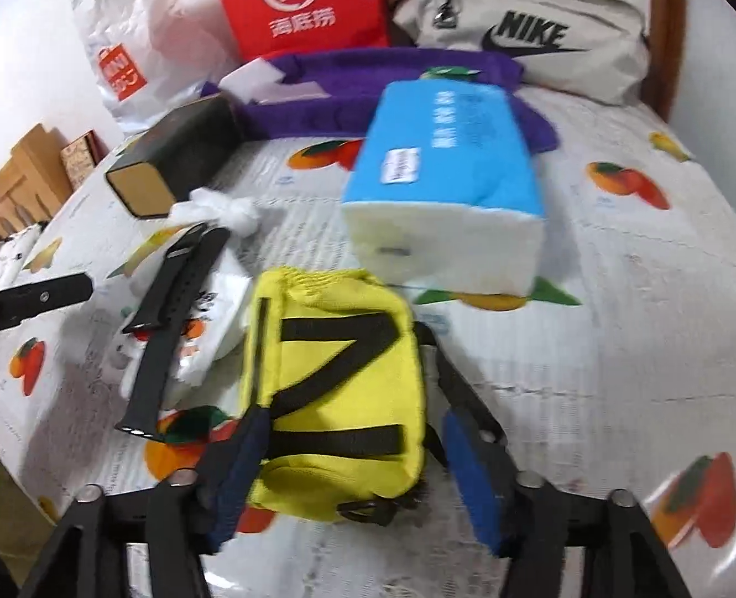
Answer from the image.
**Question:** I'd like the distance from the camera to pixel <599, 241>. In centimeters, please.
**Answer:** Approximately 17.9 cm.

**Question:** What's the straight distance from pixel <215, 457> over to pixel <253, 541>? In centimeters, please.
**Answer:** Approximately 6.8 cm.

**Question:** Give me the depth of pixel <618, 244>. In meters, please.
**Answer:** Approximately 0.176 m.

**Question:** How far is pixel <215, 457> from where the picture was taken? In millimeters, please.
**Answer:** Approximately 76 mm.

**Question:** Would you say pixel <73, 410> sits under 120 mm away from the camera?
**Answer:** No.

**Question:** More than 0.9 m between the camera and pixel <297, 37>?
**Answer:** No.

